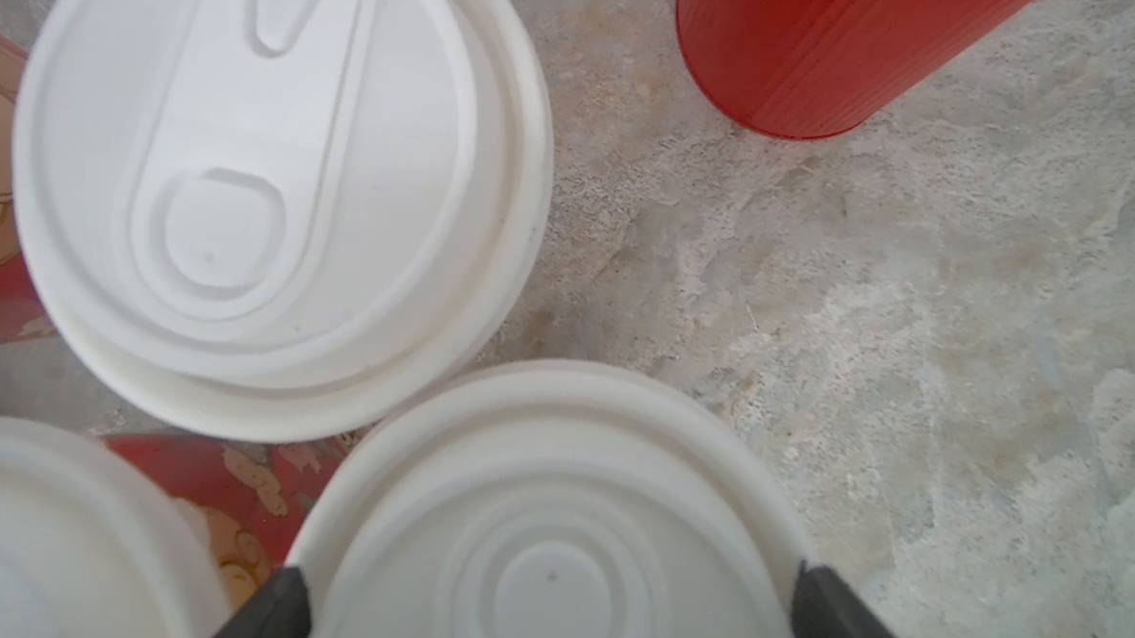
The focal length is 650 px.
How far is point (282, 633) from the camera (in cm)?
8.4
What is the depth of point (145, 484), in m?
0.109
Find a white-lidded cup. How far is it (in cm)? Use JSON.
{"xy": [289, 141], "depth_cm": 9.9}
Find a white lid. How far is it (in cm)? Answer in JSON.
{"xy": [551, 550], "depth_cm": 8.5}
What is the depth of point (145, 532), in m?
0.102
